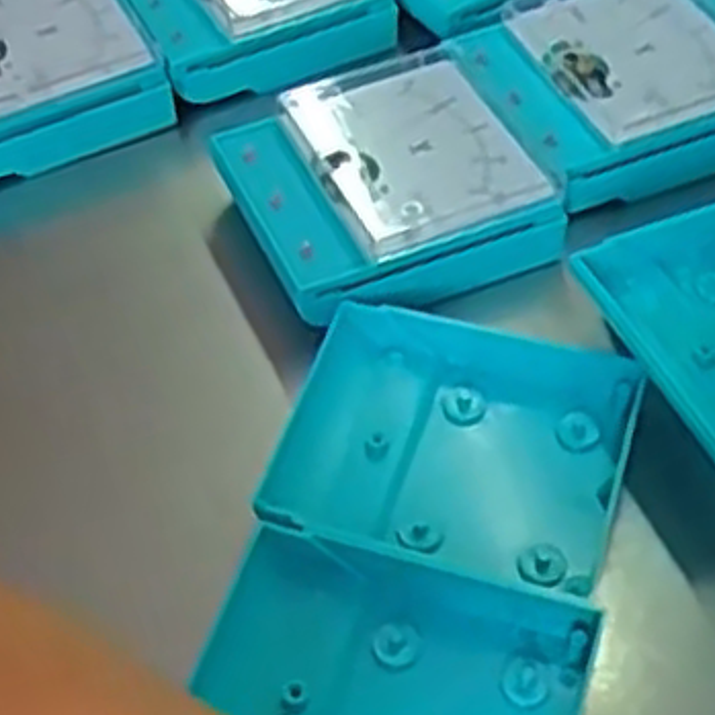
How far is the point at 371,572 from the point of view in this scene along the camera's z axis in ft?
1.388

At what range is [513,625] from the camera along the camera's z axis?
417mm

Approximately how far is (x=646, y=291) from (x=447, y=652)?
6.37 inches

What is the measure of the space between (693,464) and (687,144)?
6.03 inches

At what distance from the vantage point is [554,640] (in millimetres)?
413

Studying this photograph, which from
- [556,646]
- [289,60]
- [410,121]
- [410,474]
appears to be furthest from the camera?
[289,60]

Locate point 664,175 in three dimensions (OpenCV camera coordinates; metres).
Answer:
(0.129, -0.077, 0.553)

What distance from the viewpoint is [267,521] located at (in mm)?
424

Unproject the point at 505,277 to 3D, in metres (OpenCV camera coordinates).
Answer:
(0.059, -0.032, 0.523)

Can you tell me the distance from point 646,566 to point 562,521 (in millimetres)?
31

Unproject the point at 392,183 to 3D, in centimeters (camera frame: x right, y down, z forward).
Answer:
(1.3, -6.8, 50.9)

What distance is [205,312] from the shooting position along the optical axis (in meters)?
0.538

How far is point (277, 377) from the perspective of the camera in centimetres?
53.9

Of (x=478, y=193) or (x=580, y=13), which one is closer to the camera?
(x=478, y=193)

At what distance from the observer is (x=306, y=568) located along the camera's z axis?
0.423 metres

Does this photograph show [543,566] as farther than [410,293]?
No

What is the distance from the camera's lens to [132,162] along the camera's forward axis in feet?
1.925

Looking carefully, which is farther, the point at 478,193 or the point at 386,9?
the point at 386,9

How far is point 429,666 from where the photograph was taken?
411mm

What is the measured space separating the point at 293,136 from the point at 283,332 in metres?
0.090

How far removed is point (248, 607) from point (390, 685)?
5.1 cm

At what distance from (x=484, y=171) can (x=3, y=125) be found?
205 millimetres

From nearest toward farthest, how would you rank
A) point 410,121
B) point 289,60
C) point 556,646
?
point 556,646, point 410,121, point 289,60
